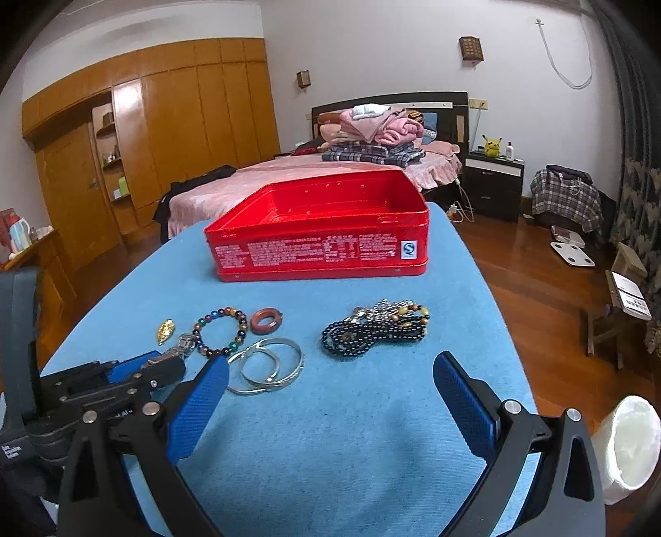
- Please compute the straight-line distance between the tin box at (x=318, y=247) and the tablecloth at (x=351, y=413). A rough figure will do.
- around 16cm
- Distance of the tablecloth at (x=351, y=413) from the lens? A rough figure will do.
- around 14cm
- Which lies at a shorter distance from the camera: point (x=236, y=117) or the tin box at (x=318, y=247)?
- the tin box at (x=318, y=247)
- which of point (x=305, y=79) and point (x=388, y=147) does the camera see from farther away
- point (x=305, y=79)
